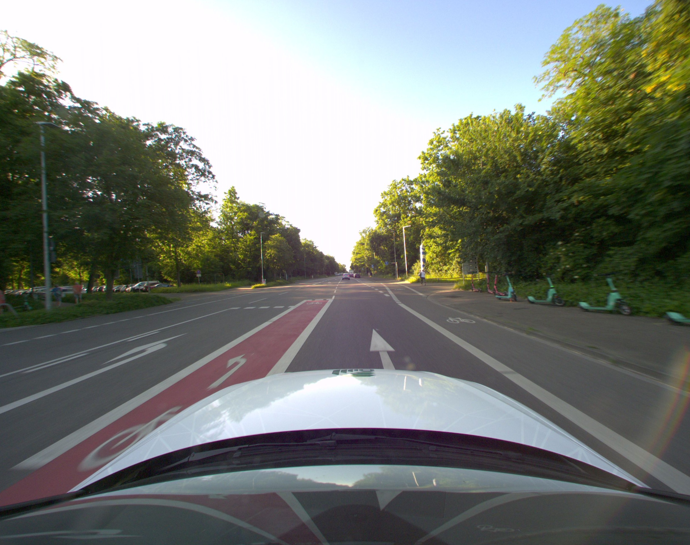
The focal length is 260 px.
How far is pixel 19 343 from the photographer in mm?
6804

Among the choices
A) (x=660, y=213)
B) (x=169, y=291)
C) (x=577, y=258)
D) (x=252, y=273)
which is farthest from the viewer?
(x=252, y=273)

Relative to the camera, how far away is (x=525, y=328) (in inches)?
249

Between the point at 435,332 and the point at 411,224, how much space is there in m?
39.5

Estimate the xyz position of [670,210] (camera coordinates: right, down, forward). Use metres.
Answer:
(8.68, -1.62, 7.00)

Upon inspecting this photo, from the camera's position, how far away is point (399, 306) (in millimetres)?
11096

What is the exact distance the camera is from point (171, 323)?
28.3 ft

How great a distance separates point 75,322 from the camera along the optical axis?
1049cm

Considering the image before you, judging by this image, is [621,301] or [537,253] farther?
[537,253]

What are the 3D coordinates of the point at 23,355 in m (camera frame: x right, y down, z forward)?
(-6.89, 1.77, 5.46)

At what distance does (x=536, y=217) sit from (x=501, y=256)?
7.14 ft

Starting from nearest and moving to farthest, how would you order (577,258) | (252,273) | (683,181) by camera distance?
(683,181) → (577,258) → (252,273)

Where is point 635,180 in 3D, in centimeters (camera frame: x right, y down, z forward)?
(687, -216, 620)

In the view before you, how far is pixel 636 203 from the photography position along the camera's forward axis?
767cm

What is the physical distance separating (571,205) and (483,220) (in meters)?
3.54

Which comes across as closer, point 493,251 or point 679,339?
point 679,339

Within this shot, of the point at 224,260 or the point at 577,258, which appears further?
the point at 224,260

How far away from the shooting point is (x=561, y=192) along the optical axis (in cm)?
992

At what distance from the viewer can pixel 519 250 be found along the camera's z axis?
13.2 m

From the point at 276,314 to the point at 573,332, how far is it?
8607 millimetres

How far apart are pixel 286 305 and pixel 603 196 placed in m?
13.9

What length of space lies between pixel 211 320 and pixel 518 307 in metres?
10.8

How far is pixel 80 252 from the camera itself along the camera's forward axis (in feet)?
48.2
